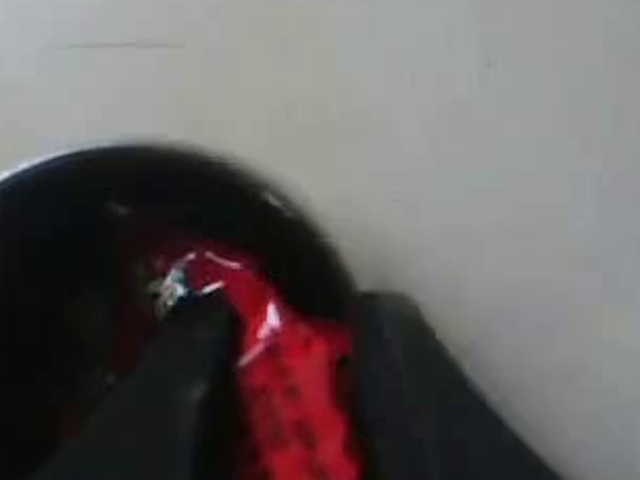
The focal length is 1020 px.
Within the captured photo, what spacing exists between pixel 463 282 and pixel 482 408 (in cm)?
11.6

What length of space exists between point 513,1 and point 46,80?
0.325ft

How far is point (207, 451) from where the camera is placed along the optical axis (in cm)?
9.6

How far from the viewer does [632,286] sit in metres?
0.21

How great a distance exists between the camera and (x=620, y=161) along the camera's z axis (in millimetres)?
210

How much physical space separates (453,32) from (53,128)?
0.09 meters

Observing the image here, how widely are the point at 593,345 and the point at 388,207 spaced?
0.05 meters

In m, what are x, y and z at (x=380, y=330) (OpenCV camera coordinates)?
(0.006, 0.009, 0.107)

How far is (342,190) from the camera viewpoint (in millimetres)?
210

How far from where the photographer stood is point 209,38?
0.694ft

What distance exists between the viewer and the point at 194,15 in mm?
211

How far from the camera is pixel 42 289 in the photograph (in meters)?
0.16

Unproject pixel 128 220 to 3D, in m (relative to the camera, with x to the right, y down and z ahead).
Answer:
(-0.028, -0.003, 0.152)

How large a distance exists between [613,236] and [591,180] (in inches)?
0.47

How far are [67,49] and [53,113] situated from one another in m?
0.01

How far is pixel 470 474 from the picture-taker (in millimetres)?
83

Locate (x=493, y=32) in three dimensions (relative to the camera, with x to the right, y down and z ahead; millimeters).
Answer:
(36, -43, 211)

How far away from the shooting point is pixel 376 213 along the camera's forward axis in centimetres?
21.0
